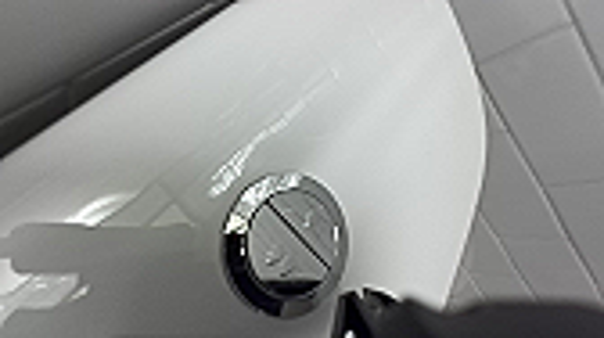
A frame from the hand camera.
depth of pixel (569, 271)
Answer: Approximately 15 inches.
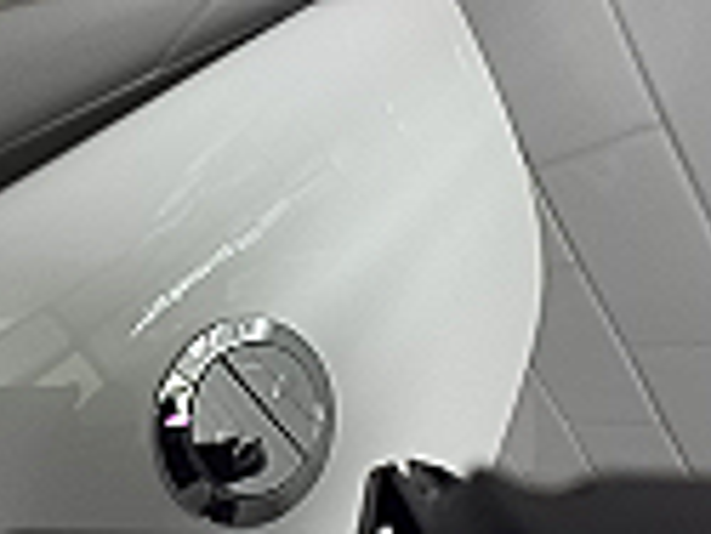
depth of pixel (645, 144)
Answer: Approximately 12 inches.
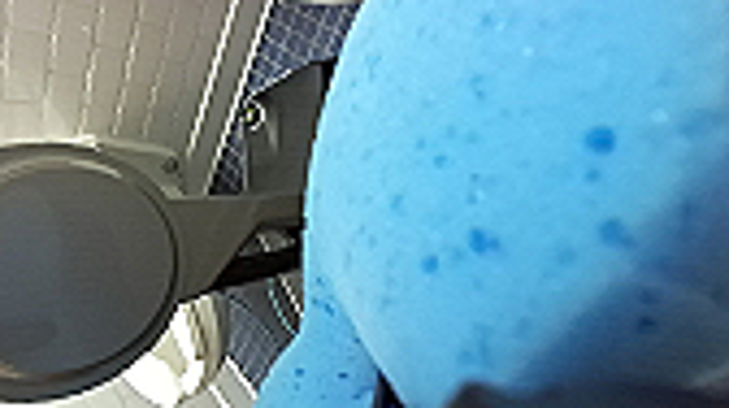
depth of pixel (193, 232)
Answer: Approximately 11 inches.
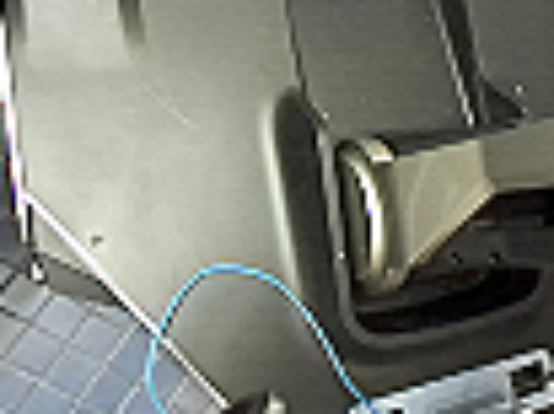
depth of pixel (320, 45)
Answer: Approximately 19 inches.
